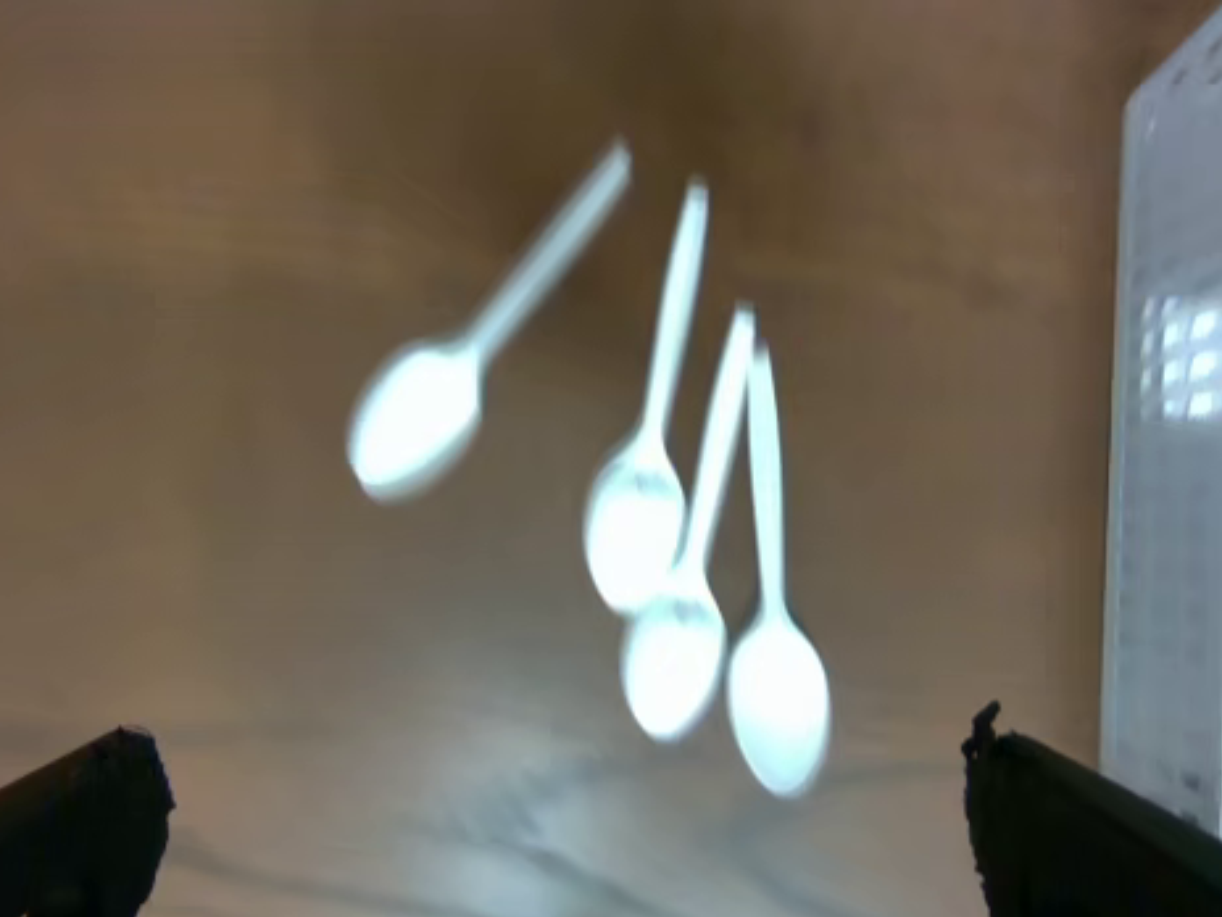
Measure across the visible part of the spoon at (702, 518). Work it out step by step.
Physical span ≈ 17.4 cm
Edges: (654, 736), (749, 309)
Apparent span = sqrt((749 - 654)^2 + (736 - 309)^2) = 437 px
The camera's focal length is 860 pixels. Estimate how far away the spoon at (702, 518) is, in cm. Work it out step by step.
Depth = focal length * physical span / apparent span = 860 * 17.4 / 437 = 34.2 cm
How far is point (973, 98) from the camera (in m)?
0.343
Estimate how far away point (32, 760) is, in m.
0.352
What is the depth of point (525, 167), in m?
0.351
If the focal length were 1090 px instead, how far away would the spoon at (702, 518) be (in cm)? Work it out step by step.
Depth = focal length * physical span / apparent span = 1090 * 17.4 / 437 = 43.4 cm
